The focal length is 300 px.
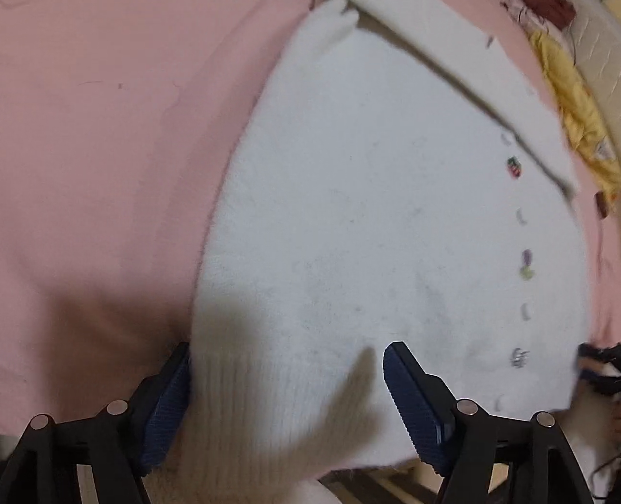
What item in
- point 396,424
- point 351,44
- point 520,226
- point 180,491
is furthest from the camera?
point 520,226

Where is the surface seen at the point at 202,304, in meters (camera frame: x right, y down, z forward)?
(-0.042, 0.020, 0.110)

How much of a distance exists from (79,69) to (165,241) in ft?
0.384

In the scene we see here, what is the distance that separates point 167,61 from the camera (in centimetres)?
12.3

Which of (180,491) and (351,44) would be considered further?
(351,44)

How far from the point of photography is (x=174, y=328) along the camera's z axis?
0.346 ft

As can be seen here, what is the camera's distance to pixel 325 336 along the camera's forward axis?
0.424ft

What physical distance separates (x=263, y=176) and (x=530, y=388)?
0.306 m

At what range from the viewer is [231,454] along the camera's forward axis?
0.100m

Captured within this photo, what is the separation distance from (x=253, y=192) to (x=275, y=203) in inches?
0.44

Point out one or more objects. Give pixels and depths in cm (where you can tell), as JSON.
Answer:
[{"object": "yellow garment", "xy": [582, 115]}, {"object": "white fuzzy cardigan", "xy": [365, 211], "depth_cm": 15.4}, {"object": "pink bed cover", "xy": [65, 144], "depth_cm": 9.6}]

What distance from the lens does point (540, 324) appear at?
23.1 centimetres

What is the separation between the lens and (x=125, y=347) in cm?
9.5

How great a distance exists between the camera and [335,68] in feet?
0.554

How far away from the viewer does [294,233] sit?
0.436 ft

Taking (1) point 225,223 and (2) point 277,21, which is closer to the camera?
(1) point 225,223

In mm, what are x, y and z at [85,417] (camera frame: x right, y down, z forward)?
(-92, 68, 81)

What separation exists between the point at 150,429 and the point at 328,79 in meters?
0.195
